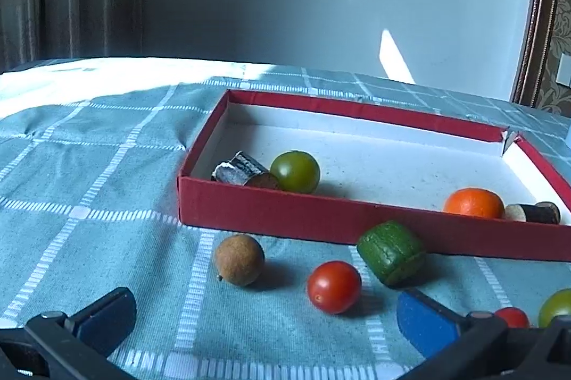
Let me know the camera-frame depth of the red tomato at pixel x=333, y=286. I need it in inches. Looks like 7.1in.
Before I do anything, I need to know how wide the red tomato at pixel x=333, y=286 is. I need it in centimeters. I'd estimate 2.7cm.
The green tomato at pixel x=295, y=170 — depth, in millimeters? About 258mm.
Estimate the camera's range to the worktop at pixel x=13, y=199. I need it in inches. 9.5in or so.
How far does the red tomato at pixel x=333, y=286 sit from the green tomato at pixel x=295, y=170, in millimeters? 98mm or so.
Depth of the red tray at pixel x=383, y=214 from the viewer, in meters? 0.220m.
